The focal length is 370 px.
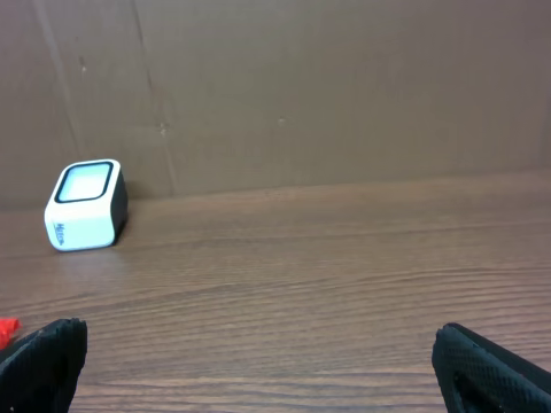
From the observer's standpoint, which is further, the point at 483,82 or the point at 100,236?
the point at 483,82

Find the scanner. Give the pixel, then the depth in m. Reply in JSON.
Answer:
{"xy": [86, 204], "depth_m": 0.483}

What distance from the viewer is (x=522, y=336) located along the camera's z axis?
0.321 metres

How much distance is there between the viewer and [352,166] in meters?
0.637

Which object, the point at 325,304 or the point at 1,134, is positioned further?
the point at 1,134

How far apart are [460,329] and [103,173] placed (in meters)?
0.534

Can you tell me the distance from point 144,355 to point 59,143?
43.9cm

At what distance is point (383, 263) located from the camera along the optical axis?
42.8 centimetres

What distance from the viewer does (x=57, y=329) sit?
0.274 ft

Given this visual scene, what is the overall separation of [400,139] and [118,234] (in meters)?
0.465

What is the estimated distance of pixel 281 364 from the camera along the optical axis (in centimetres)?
30.9

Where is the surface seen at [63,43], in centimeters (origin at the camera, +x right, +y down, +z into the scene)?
(-31.4, -24.3, 53.3)

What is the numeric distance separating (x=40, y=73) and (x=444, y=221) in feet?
2.061

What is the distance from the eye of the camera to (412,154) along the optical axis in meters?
0.629

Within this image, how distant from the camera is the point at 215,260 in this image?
0.456 m

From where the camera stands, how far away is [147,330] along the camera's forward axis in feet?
1.160

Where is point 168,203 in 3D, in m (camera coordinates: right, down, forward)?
(-0.182, -0.005, 0.623)

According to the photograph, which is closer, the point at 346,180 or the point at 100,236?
the point at 100,236
